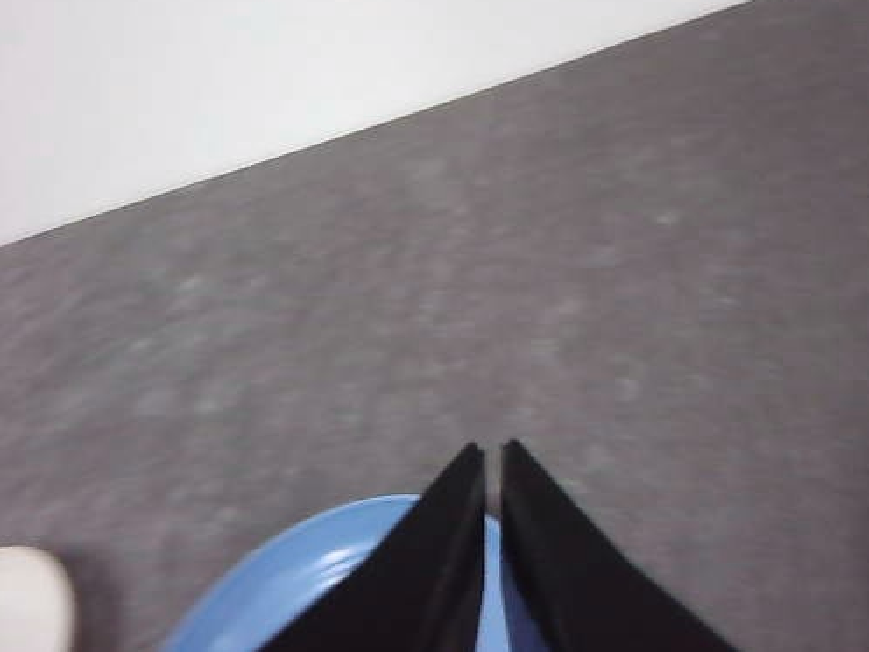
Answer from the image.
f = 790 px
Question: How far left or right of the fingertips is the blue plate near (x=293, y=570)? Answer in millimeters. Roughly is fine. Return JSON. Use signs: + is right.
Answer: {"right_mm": -93}

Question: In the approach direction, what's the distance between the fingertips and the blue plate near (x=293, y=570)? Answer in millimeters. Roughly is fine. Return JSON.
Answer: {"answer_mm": 196}

